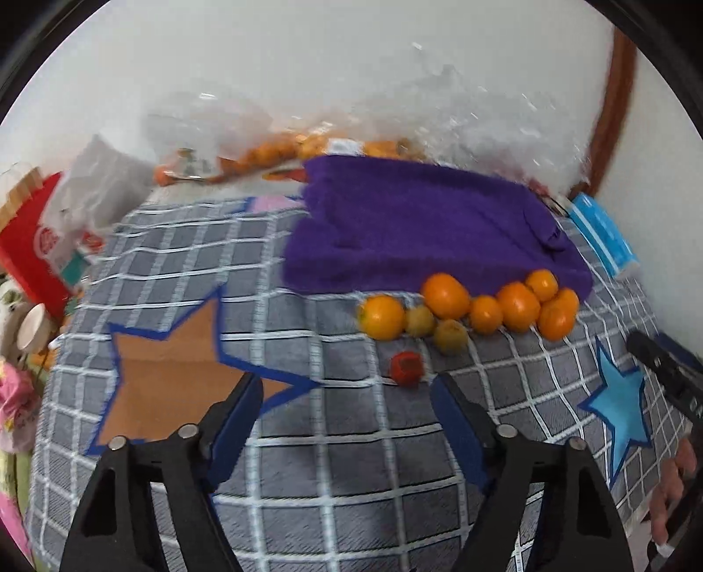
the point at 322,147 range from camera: 36.8 centimetres
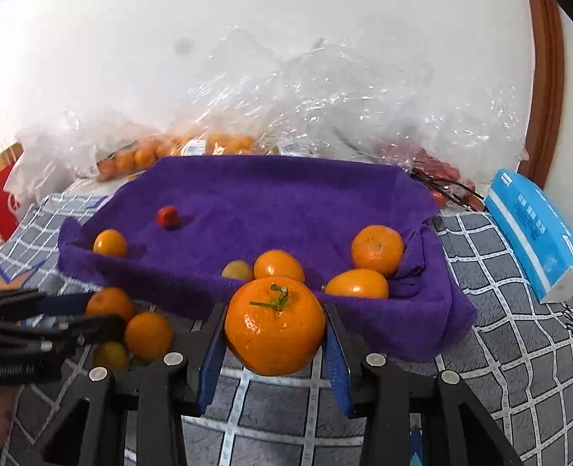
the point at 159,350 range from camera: 13.4 centimetres
